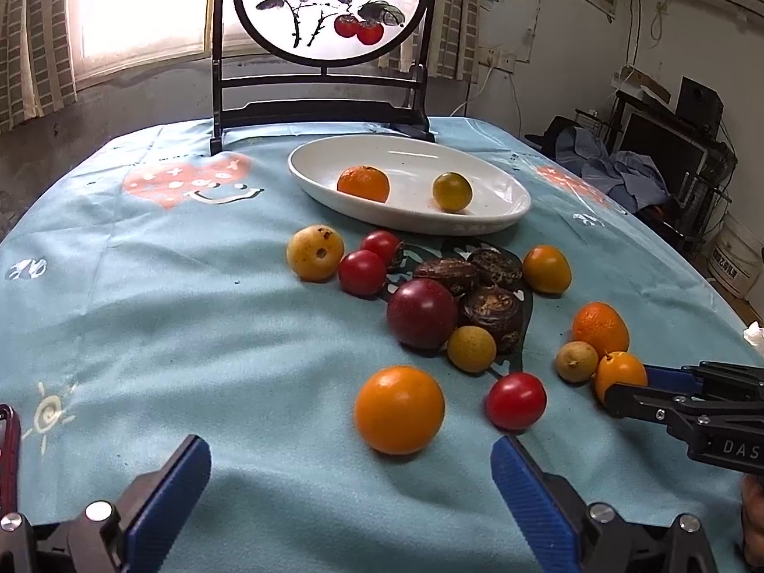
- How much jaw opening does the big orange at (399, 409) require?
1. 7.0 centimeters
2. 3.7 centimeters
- 2
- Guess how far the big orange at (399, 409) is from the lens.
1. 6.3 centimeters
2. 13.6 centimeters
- 2
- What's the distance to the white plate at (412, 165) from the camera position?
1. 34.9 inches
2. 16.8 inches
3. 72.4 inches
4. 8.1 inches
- 2
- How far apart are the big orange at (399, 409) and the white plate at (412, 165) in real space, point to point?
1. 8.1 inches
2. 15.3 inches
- 2
